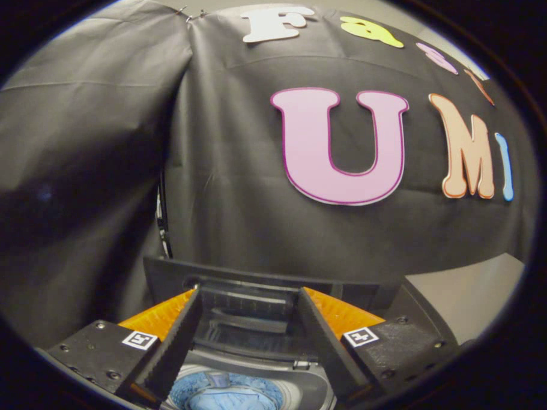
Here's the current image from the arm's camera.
[request] What's the length of the vector from the booth wall at 226,185 to point 262,140? In centimetres, please. Answer in JSON.
[reply] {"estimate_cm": 14}
[request] How far would I have to move to get from point 200,123 to point 317,162 in a straight line? In centimetres, please. Answer in JSON.
[reply] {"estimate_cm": 27}
[request] depth from camera for point 271,179
In centimetres, please. Answer in JSON.
[reply] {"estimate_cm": 40}
[request] Estimate the camera's range to the booth wall at 226,185. In centimetres, please. Answer in JSON.
[reply] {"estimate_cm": 41}
[request] What's the depth to point 317,162? In centimetres, please. Answer in JSON.
[reply] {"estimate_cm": 38}
